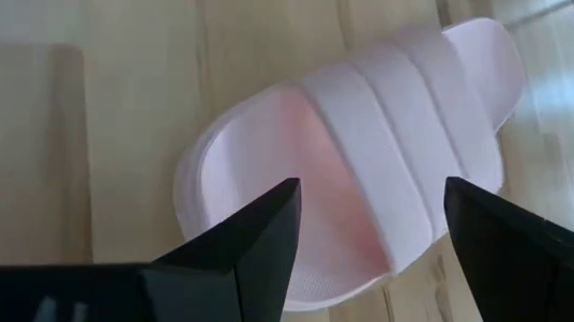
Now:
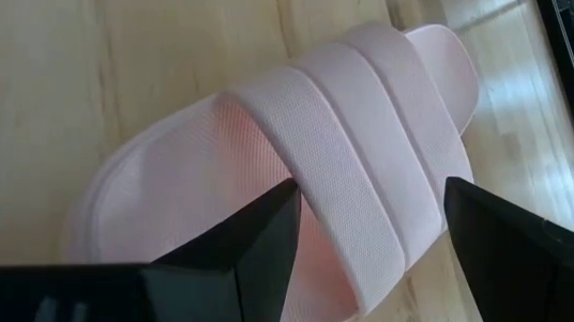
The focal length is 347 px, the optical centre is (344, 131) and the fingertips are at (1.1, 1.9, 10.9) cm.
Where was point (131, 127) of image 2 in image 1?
[220, 102]
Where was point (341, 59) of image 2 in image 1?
[388, 58]
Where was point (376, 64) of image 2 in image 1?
[419, 64]
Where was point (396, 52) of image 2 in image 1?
[439, 54]
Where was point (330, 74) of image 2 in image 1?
[378, 70]
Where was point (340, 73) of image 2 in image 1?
[386, 69]
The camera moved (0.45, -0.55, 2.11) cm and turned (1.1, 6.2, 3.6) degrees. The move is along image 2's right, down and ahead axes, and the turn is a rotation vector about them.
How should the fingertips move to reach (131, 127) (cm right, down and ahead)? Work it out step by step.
In image 1: (220, 102)
Lens distortion: small
Corrected for the turn = (220, 102) rotated by (-1.1, -6.2, -3.6) degrees = (175, 117)
Parallax in x = 175 - 131 = 44 px
Pixels from centre = 175 - 344 = -169 px
Depth = (focal length · move right - pixels from centre · move ahead) / parallax = (347 · 0.45 - (-169) · 2.11) / 44 = (156.15 - (-356.59)) / 44 = 512.74 / 44 = 11.7 cm
Right of the camera = (x - centre x) · depth / focal length = (131 - 344) · 11.7 / 347 = -7.2 cm
Down from the camera = (y - centre y) · depth / focal length = (127 - 131) · 11.7 / 347 = -0.1 cm
Offset = (right, down, depth) - fingertips = (-7.2, -0.1, 11.7) - (1.1, 1.9, 10.9) = (-8.3, -2.0, 0.8) cm
Between the fingers? no
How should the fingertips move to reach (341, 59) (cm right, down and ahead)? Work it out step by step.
In image 1: (388, 58)
Lens distortion: small
Corrected for the turn = (388, 58) rotated by (-1.1, -6.2, -3.6) degrees = (346, 64)
Parallax in x = 346 - 341 = 5 px, too small to triangulate
Estimated depth ≈ 11.7 cm
Right of the camera = (x - centre x) · depth / focal length = (341 - 344) · 11.7 / 347 = -0.1 cm
Down from the camera = (y - centre y) · depth / focal length = (59 - 131) · 11.7 / 347 = -2.4 cm
Offset = (right, down, depth) - fingertips = (-0.1, -2.4, 11.7) - (1.1, 1.9, 10.9) = (-1.2, -4.3, 0.8) cm
Between the fingers? no
